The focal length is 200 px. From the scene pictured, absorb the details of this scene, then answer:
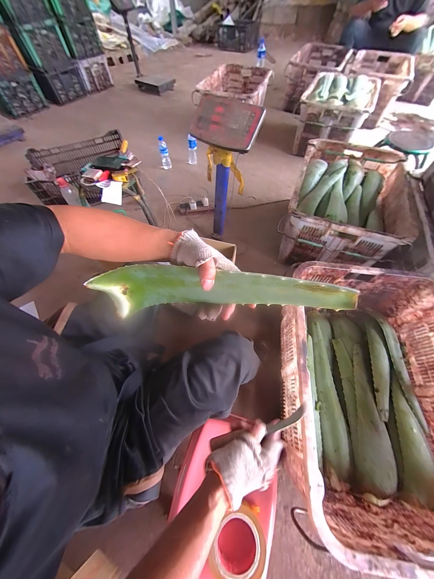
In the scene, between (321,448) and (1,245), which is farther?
(321,448)

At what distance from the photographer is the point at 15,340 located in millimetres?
209

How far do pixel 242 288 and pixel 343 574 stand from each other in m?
0.966

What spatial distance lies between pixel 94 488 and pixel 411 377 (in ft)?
2.958

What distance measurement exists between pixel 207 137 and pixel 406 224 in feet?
2.711

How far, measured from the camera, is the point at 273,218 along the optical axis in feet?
4.348

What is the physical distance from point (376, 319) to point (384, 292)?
0.366 ft

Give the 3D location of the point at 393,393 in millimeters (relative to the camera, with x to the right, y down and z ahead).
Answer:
(609, 358, 679)

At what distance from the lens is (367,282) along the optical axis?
2.325 ft

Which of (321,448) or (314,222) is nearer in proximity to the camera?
(321,448)

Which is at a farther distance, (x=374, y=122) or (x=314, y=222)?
(x=374, y=122)

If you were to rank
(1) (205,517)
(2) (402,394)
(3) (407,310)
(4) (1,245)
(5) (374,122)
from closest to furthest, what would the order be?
(4) (1,245) < (1) (205,517) < (2) (402,394) < (3) (407,310) < (5) (374,122)

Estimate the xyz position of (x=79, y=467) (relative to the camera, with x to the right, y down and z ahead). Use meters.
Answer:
(-0.160, 0.207, 0.229)

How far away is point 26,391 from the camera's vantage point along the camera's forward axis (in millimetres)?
198

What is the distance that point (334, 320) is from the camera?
2.847ft

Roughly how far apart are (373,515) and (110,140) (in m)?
2.194

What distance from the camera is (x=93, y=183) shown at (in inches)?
35.20

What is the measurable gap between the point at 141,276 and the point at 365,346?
0.881 m

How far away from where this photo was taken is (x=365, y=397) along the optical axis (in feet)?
2.378

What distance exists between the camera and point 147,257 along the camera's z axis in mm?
333

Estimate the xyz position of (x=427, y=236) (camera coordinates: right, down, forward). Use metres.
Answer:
(0.783, -0.197, 0.733)

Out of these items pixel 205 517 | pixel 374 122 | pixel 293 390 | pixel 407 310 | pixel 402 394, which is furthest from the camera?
pixel 374 122

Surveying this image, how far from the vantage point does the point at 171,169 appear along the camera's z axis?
1.552 meters
